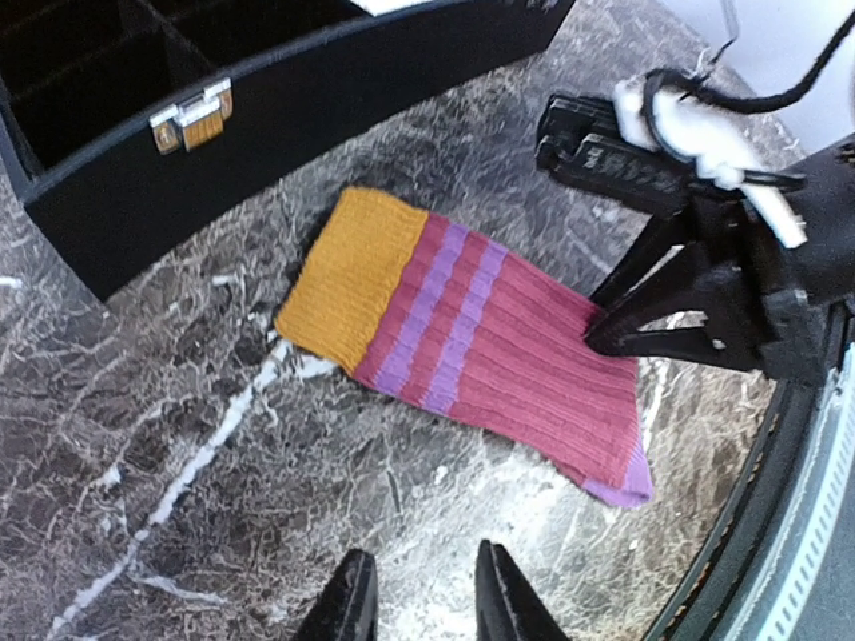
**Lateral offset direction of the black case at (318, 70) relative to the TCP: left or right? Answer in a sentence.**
For alignment with the black case, the direction of travel is left.

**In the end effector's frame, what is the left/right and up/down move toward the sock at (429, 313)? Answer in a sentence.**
In the wrist camera view, aligning the jaws with the sock takes a move of 0.3 cm to the right and 1.0 cm up.

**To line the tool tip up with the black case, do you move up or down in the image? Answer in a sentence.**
As shown by the wrist cam, the gripper reaches the black case in aim by moving up.

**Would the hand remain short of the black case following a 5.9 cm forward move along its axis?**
Yes

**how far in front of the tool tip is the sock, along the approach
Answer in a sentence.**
For the fingertips to be even with the sock, the arm must advance 11.4 cm.

